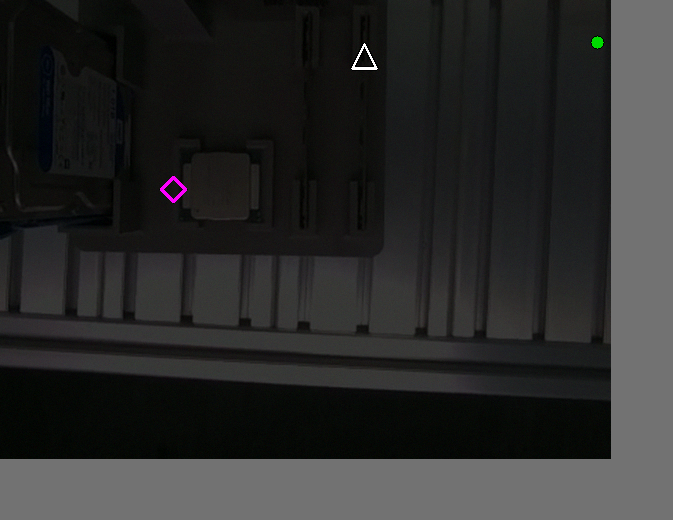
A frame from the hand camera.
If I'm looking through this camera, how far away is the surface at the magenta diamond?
about 0.351 meters
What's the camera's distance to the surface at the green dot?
about 0.354 meters
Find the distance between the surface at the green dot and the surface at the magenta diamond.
about 0.300 meters
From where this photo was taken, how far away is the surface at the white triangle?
about 0.335 meters
